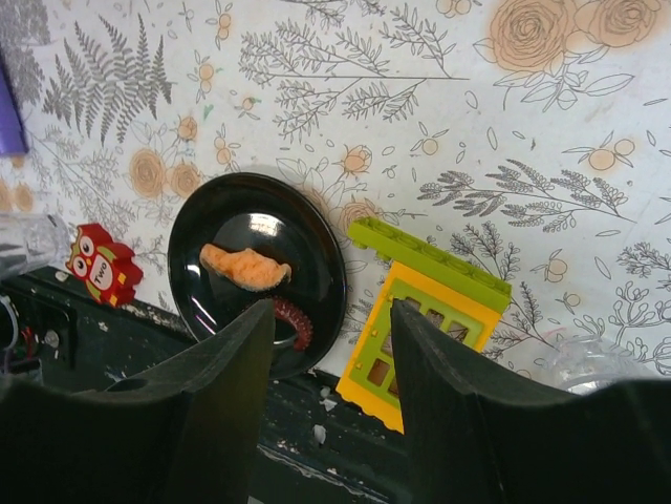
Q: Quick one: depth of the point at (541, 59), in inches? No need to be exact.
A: 8in.
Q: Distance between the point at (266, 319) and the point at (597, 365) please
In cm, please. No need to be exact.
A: 17cm.
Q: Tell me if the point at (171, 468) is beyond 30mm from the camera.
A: Yes.
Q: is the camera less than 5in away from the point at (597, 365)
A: No.
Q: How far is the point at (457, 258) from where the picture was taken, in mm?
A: 248mm.
